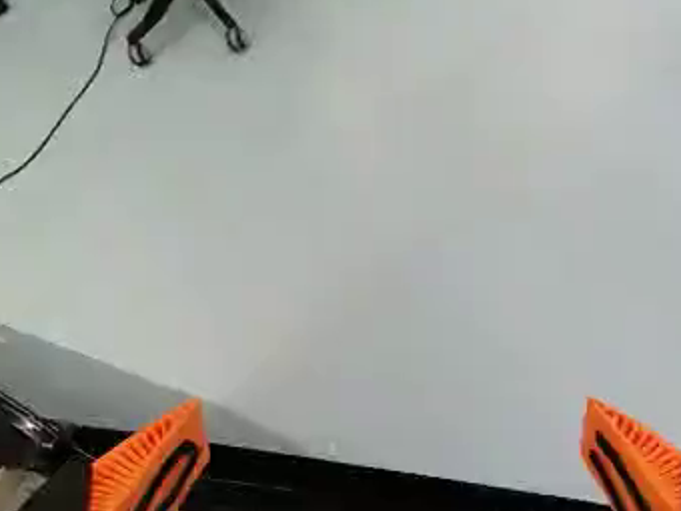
Is point x=391, y=85 farther from the camera than point x=665, y=419?
=> yes
Please estimate how far point x=269, y=243 lies from point x=189, y=329. Give it in m. Leave out the unit.
=> 0.31
Give the depth of point x=595, y=253 relative to the camera. Give it in m. Leave out the unit.
=> 1.06
From where this photo was taken, how far away is point x=437, y=99? Give it in m. Leave out the unit.
=> 1.42
From point x=665, y=419, how far is point x=437, y=99? Give it in m. Leave out the unit.
=> 1.02
